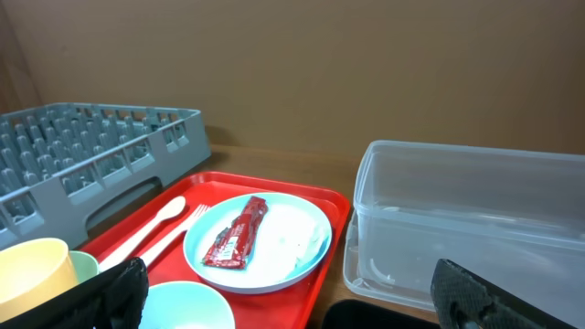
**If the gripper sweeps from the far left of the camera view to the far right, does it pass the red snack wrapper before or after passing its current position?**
before

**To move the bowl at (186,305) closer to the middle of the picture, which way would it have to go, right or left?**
right

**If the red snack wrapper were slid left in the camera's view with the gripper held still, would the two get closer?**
no

